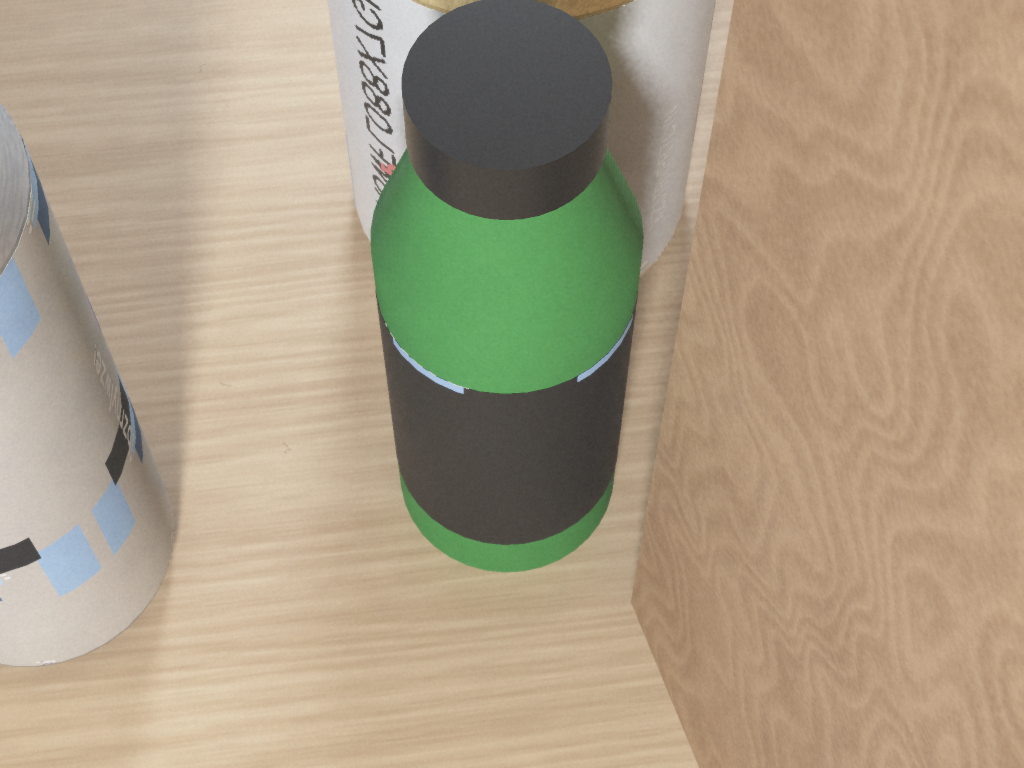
How far off is the bottle at (506, 285) from whoever took this picture in millimetres?
277 mm from the camera.
How far off is the spot at (1008, 709) from whoever took this picture in millimetres?
186 mm from the camera.
How far off is the spot at (28, 343) from whoever took this picture in millimetres?
269 mm from the camera.
